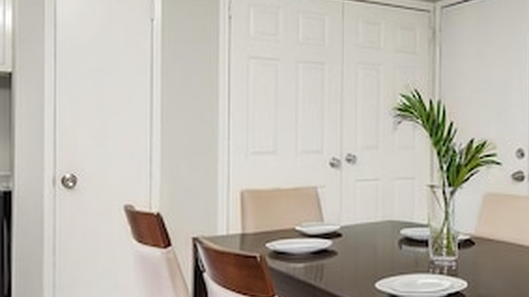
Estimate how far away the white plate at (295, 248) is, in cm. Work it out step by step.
Edges: (265, 247), (333, 244)
Physical size ≈ 24.0 cm
Size in the image = √((333 − 265)² + (247 − 244)²) = 68 px
Focal length ≈ 580 px
Distance from the camera = focal length × physical size / size in the image = 580 × 24.0 / 68 = 204.7 cm
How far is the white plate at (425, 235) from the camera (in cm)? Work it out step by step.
Edges: (399, 231), (470, 240)
Physical size ≈ 29.1 cm
Size in the image = √((470 − 399)² + (240 − 231)²) = 72 px
Distance from the camera = focal length × physical size / size in the image = 580 × 29.1 / 72 = 234.4 cm
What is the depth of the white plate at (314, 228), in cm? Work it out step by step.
Edges: (294, 228), (340, 228)
Physical size ≈ 19.5 cm
Size in the image = 340 − 294 = 46 px
Distance from the camera = focal length × physical size / size in the image = 580 × 19.5 / 46 = 245.9 cm
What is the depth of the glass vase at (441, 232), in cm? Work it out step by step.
Edges: (442, 185), (443, 270)
Physical size ≈ 27.0 cm
Size in the image = √((443 − 442)² + (270 − 185)²) = 85 px
Distance from the camera = focal length × physical size / size in the image = 580 × 27.0 / 85 = 184.2 cm
